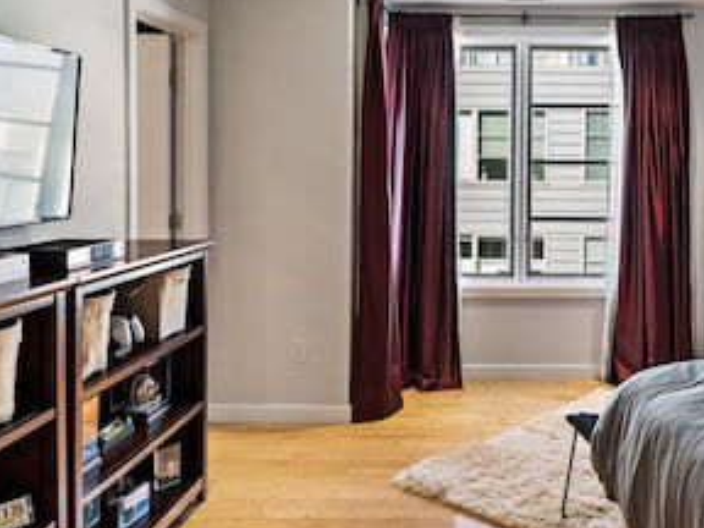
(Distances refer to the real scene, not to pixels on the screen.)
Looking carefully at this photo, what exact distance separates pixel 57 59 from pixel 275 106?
1.55m

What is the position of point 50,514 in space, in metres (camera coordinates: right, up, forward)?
(-0.77, -0.65, 2.18)

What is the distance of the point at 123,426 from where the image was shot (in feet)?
9.15

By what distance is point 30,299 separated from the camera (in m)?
1.95

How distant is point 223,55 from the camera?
12.8 ft

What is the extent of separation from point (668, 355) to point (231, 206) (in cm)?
276

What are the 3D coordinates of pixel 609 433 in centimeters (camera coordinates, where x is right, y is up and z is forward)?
(76, -50, 207)

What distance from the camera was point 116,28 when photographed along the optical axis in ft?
10.1

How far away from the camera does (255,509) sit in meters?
3.09

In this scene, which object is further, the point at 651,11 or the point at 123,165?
the point at 651,11

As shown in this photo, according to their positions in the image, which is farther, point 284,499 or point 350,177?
point 350,177

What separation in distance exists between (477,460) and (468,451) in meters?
0.13

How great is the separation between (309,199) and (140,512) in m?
1.70

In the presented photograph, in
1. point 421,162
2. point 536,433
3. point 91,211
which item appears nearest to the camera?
point 91,211

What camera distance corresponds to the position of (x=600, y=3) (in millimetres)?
4245

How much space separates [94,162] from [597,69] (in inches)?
124

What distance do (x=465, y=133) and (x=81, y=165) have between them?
2586mm

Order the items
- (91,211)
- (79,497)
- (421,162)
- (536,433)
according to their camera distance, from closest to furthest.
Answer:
(79,497), (91,211), (536,433), (421,162)

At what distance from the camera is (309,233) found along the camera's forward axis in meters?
3.93

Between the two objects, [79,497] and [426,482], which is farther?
[426,482]

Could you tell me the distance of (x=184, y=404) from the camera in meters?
3.14

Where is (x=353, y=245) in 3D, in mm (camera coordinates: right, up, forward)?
(32, 113, 4105)

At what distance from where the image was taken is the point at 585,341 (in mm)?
4585
